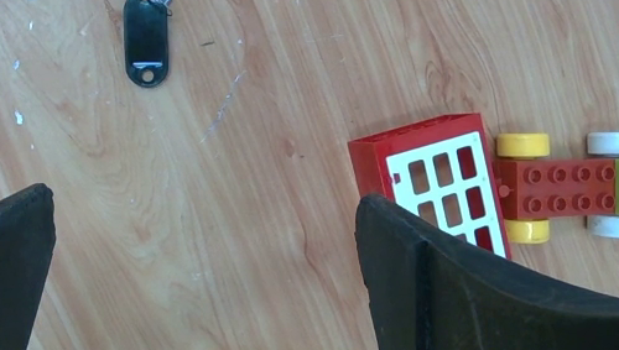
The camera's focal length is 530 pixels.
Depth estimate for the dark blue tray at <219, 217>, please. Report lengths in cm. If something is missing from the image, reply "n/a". n/a
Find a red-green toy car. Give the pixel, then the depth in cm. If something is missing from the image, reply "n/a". <591, 191>, 32.6 cm
